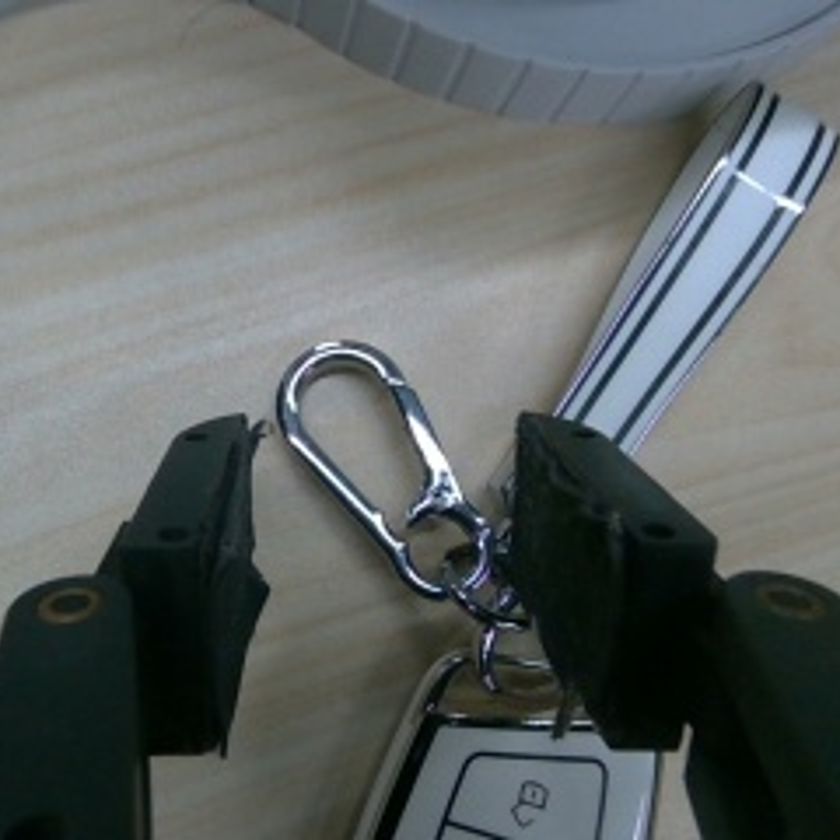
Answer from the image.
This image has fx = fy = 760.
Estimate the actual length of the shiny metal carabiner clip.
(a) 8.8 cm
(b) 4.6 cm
b
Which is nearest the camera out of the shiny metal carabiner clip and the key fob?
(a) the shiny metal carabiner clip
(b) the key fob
b
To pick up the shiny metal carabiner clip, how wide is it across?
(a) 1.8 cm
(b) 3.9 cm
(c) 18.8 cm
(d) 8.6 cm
a
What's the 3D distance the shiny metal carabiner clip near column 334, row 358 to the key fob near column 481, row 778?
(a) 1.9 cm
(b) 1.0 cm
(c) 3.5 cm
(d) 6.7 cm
d
